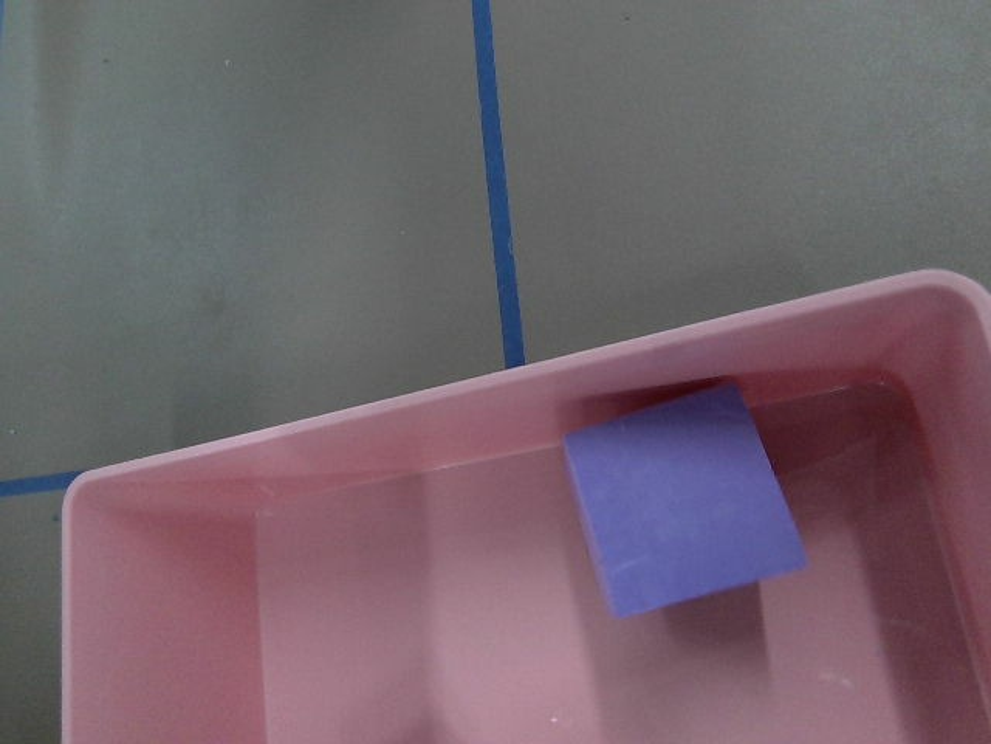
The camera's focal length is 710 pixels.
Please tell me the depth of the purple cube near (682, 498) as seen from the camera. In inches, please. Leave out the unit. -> 9.2
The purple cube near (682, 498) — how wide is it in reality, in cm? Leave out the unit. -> 6.3
